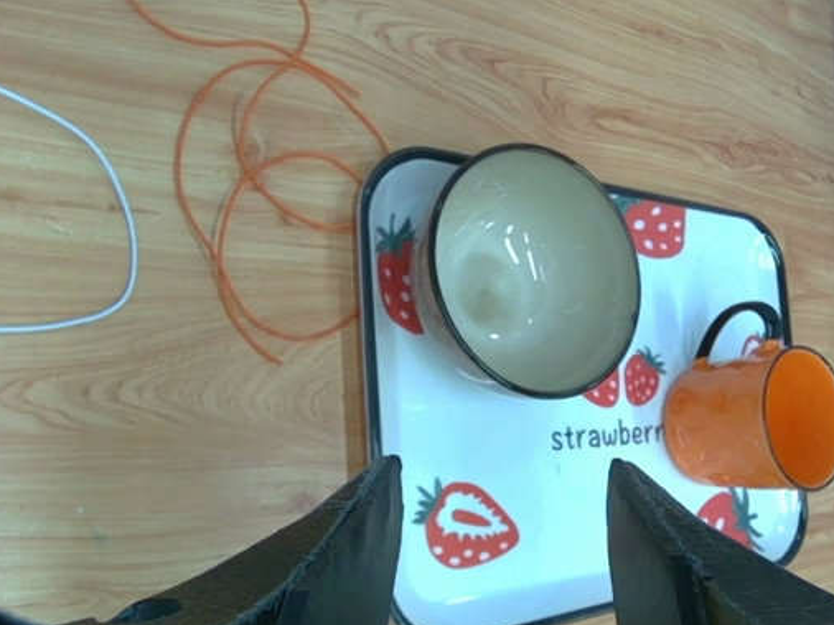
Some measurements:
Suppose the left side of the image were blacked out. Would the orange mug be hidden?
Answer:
No
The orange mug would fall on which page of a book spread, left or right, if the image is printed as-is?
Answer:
Right
